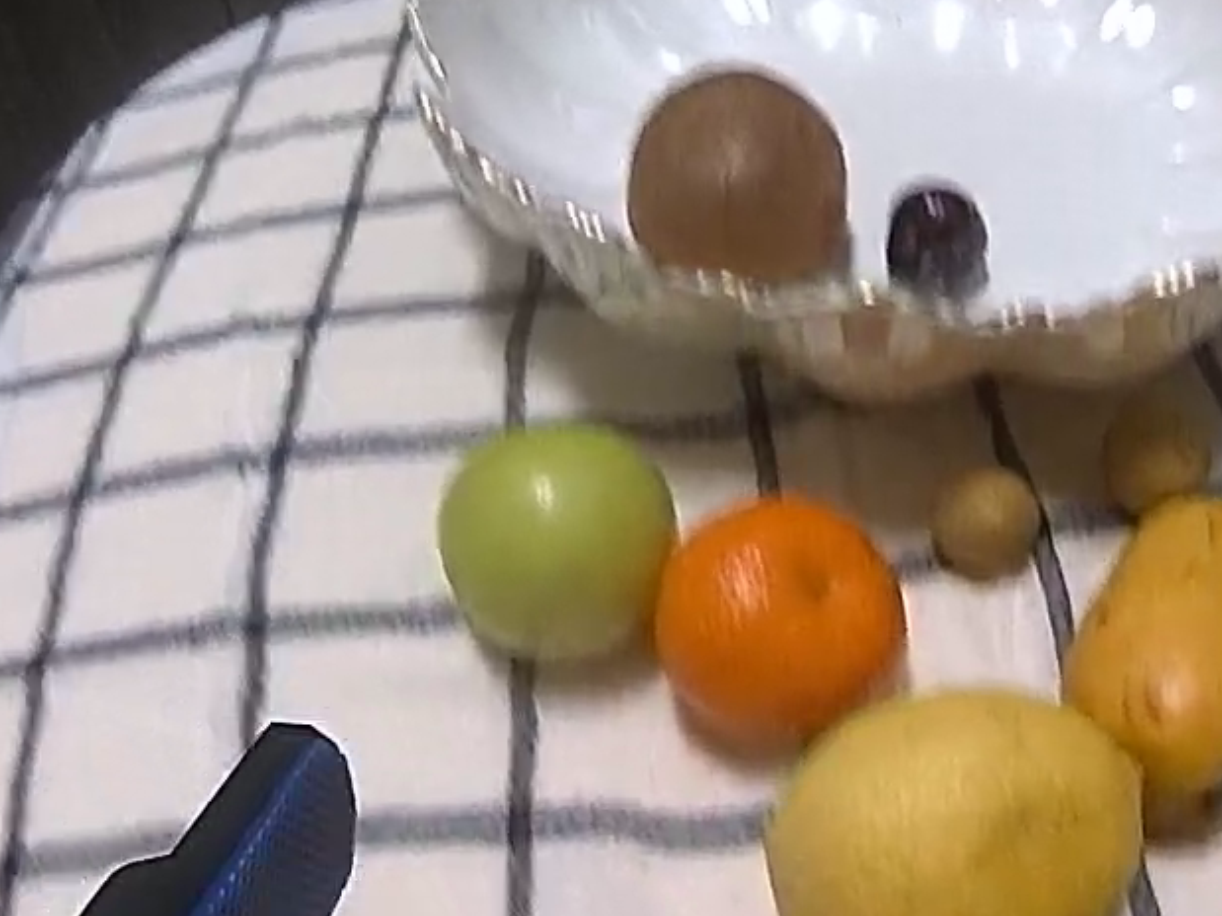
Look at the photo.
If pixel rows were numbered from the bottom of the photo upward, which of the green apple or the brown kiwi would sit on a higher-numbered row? the brown kiwi
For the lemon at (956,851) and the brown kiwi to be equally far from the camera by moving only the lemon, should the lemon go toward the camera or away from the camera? away from the camera
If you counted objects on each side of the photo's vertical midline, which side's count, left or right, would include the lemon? right
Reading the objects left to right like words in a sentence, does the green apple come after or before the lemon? before
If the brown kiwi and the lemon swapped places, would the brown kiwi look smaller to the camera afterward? no
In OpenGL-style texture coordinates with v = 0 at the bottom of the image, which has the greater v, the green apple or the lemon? the green apple
